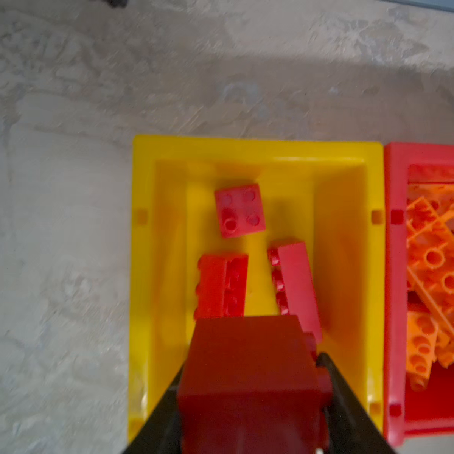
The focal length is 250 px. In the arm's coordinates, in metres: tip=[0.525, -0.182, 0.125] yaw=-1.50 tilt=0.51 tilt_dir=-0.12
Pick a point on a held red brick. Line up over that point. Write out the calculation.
Held red brick: at (252, 377)
Going straight down, the gripper lands at: (254, 365)
Error right in the image ≈ -0.002 m
Error up in the image ≈ 0.008 m (measured parallel to the ground, though from here the point appears below the landing spot)
Image right, in the arm's axes = (cos(yaw), sin(yaw)) = (cos(-1.50), sin(-1.50)) = (0.071, -0.997)
Image up, in the arm's axes = (-sin(yaw), cos(yaw)) = (0.997, 0.071)
Move = error right × image right + error up × image up = -0.002 × (0.071, -0.997) + 0.008 × (0.997, 0.071) = (0.008, 0.003) m
Goal = tip + move = (0.525, -0.182) + (0.008, 0.003) = (0.533, -0.179) m
Length of the move = √(0.008² + 0.003²) = 0.009 m
Already lined up (within 0.02 m)? 0.009 < 0.02, so yes
